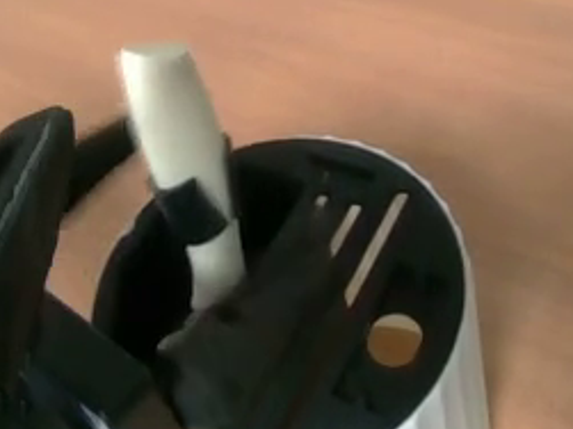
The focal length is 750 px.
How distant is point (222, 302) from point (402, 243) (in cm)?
7.3

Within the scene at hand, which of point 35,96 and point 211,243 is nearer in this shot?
point 211,243

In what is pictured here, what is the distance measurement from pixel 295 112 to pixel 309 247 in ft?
1.19

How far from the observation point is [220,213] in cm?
25.3

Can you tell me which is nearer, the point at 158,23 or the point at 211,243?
the point at 211,243

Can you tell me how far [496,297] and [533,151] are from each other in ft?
0.42

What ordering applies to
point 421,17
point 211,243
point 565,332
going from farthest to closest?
point 421,17 > point 565,332 > point 211,243

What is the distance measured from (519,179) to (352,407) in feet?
1.09

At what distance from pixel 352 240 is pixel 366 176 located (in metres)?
0.03

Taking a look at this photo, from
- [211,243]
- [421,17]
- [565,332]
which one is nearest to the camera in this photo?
[211,243]

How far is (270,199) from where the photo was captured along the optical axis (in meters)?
0.33

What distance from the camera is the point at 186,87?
8.67 inches

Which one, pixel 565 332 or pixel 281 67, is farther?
pixel 281 67

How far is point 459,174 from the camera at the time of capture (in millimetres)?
559

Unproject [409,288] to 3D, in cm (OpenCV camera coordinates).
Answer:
(4.6, 2.7, 28.3)

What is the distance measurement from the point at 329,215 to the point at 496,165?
29.2 cm

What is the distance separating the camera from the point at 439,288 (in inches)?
11.01

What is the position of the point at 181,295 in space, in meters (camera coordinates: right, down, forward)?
(-0.042, 0.033, 0.315)

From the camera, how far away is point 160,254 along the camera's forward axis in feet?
1.02

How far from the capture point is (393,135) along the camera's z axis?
1.958 feet

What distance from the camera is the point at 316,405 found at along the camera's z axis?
26.3cm

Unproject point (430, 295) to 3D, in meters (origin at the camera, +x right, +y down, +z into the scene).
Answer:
(0.053, 0.029, 0.279)

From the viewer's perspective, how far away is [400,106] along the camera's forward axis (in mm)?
617
